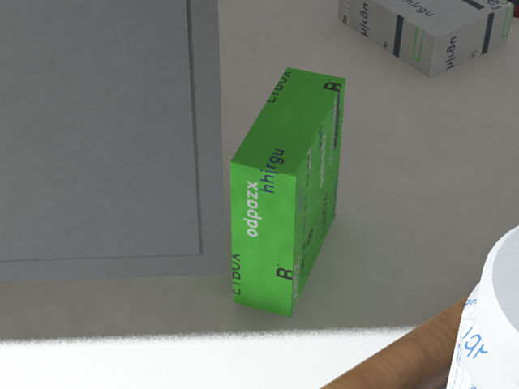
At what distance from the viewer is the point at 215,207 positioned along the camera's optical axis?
0.31m

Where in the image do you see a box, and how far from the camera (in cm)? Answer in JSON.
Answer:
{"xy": [285, 190], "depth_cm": 37.2}

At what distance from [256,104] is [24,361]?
21.7 cm

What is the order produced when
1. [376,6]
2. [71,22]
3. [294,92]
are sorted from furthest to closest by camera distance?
[376,6] > [294,92] > [71,22]

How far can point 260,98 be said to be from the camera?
1.811 ft

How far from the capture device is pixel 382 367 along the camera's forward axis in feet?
1.21

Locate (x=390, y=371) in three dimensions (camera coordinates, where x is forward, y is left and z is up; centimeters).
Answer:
(36.6, -5.1, -7.0)

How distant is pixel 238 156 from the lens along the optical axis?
37.5 centimetres

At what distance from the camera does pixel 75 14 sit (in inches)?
10.33

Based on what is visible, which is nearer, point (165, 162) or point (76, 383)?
point (165, 162)

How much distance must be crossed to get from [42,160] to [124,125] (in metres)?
0.03

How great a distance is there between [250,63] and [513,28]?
178 millimetres

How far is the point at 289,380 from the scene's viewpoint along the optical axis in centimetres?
39.4

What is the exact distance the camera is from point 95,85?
278 mm

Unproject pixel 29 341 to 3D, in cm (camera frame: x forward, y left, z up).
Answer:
(41.0, 10.1, -6.5)

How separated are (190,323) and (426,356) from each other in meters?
0.11

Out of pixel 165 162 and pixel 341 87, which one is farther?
pixel 341 87

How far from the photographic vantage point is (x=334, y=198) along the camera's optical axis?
459mm
